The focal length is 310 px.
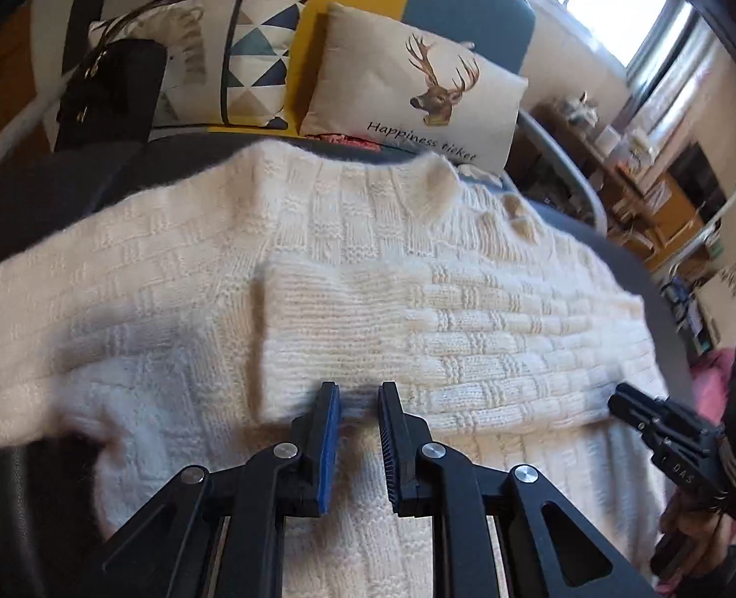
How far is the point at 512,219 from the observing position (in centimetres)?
24.6

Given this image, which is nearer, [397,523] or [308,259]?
[397,523]

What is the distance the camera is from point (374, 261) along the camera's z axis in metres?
0.16

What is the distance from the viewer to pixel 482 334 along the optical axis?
15.9 centimetres

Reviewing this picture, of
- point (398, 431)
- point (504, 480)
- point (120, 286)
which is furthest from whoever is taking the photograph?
point (120, 286)

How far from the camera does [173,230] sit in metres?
0.13

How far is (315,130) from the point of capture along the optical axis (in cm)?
55.1

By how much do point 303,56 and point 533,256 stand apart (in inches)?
25.27

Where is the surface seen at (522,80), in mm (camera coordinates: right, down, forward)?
(397, -562, 555)

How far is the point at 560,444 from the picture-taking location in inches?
5.84

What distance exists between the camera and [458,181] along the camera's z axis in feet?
0.67

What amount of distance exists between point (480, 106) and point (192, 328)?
0.71m

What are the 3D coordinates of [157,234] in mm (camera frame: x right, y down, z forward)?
(-109, -35, 129)

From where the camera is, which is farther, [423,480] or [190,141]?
[190,141]

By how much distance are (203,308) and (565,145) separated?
1.43 meters

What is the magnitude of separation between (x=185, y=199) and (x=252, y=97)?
47.5 centimetres

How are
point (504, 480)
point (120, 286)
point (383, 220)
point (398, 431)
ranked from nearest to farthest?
point (504, 480) → point (398, 431) → point (120, 286) → point (383, 220)

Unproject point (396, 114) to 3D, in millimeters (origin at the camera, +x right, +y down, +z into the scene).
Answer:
(62, -375, 540)

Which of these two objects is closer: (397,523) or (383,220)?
(397,523)

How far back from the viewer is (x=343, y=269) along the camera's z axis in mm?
151

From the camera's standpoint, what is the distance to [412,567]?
0.298 feet

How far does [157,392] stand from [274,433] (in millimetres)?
50

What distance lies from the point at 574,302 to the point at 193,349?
266 millimetres
